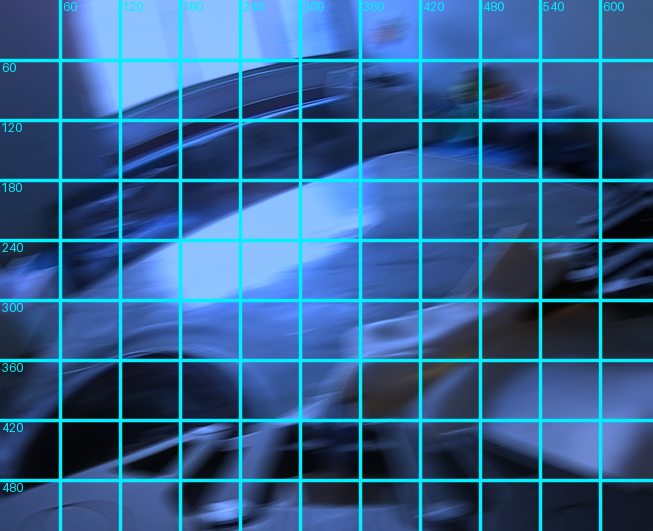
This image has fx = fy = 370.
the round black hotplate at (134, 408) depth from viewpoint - 22.8 centimeters.
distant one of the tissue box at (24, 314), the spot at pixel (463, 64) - The spot at pixel (463, 64).
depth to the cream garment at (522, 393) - 15.8 centimeters.
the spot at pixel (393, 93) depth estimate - 210.8 centimeters.
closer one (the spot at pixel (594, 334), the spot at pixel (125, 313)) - The spot at pixel (594, 334).
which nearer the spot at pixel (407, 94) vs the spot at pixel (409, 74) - The spot at pixel (407, 94).
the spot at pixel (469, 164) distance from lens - 54.7 centimeters.
